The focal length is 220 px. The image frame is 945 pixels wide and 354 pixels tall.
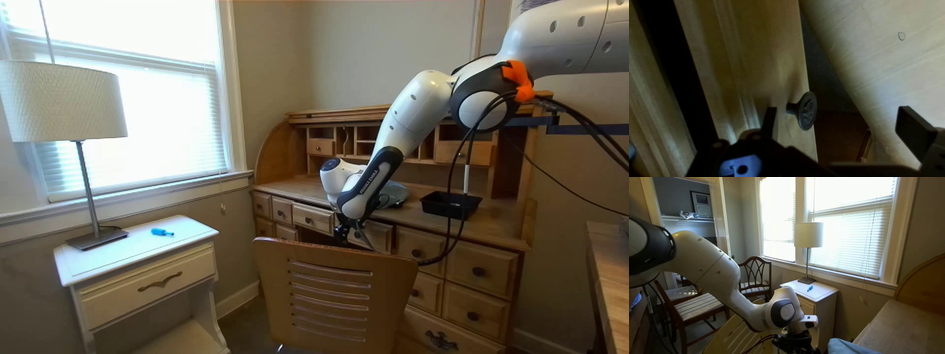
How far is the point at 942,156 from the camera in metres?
0.089

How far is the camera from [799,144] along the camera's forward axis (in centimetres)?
21.0

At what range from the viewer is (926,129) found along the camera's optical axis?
0.400 feet

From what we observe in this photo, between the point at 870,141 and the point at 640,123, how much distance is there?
756mm

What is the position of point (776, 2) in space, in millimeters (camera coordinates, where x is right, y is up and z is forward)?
(-8, 64, 166)

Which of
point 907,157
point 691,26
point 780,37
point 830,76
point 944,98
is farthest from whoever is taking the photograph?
point 830,76

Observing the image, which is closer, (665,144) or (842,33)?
(665,144)

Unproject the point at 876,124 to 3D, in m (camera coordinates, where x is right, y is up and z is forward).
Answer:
(0.175, -0.072, 0.429)

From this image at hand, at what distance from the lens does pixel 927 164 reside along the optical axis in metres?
0.085

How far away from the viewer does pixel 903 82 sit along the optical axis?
37.3 centimetres

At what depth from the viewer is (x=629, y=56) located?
108 mm

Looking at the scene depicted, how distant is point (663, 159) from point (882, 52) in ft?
1.141

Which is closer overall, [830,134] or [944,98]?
[944,98]

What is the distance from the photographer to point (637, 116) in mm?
120

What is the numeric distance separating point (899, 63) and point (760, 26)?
296mm

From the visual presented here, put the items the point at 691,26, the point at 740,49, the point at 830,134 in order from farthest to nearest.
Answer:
the point at 830,134 > the point at 740,49 > the point at 691,26

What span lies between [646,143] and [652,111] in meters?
0.021

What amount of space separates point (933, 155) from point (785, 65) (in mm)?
120

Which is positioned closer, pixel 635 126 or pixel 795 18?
pixel 635 126

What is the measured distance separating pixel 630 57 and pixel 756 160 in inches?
3.06

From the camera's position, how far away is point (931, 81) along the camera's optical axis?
352 millimetres

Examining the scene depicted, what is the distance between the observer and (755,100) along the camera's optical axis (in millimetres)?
152

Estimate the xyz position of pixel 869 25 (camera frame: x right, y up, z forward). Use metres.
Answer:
(0.136, 0.106, 0.362)
